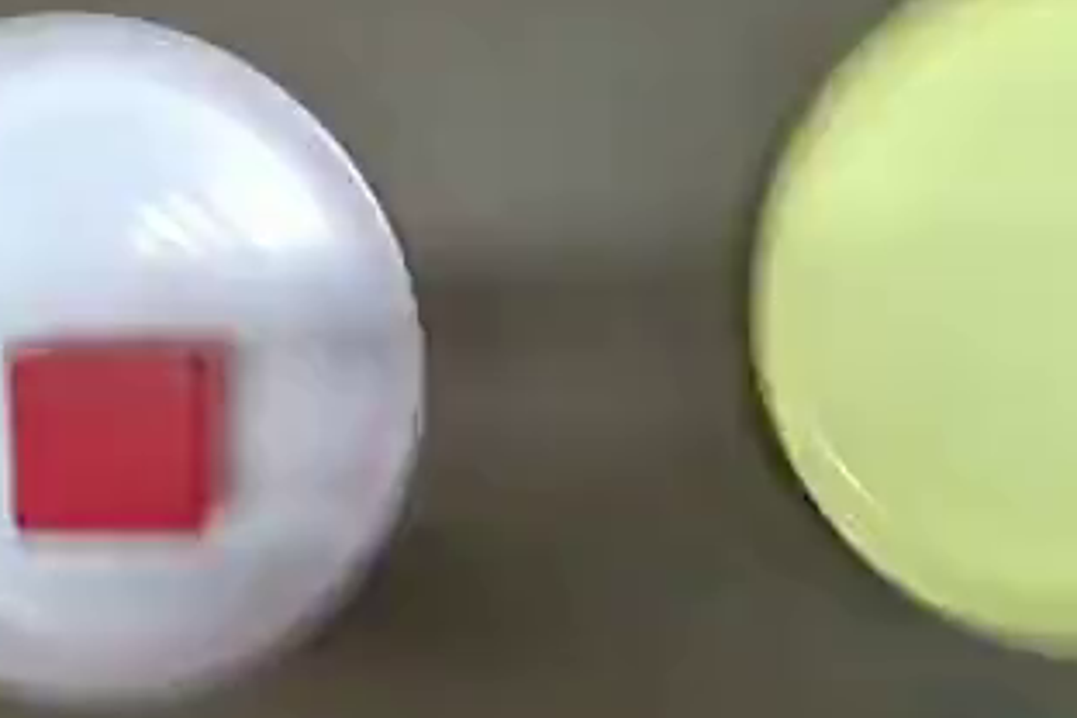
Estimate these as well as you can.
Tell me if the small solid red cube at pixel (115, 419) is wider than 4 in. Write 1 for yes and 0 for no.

0

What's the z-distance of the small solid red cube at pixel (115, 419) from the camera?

~33 cm

